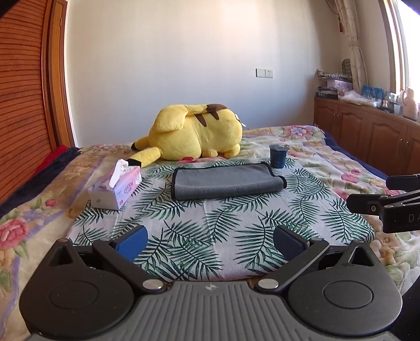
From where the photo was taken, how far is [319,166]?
682 millimetres

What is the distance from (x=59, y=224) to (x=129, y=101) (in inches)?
59.13

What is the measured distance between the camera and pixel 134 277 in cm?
6.2

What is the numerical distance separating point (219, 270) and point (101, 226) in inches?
10.95

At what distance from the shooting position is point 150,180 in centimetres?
56.7

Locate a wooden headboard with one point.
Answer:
[23,105]

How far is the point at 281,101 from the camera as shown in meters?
1.725

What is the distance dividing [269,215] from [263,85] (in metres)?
1.625

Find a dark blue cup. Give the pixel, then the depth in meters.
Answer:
(277,156), 0.611 meters

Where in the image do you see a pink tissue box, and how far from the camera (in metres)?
(115, 187), 0.421 metres

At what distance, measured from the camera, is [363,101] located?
109.6 cm

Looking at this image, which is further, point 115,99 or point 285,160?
point 115,99

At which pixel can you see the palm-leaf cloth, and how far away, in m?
(205, 218), 0.402 m

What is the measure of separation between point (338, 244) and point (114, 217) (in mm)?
479

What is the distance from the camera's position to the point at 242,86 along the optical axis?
5.374ft

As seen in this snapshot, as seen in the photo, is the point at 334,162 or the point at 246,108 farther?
the point at 246,108

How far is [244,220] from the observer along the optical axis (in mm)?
393

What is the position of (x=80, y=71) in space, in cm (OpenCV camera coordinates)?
(-125.3, -105.2, 132.8)

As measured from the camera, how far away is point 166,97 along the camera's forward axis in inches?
63.40

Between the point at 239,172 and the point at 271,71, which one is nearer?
the point at 239,172

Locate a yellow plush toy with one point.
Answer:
(194, 134)

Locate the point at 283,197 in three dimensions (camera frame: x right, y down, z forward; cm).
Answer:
(17.9, 4.1, 46.4)
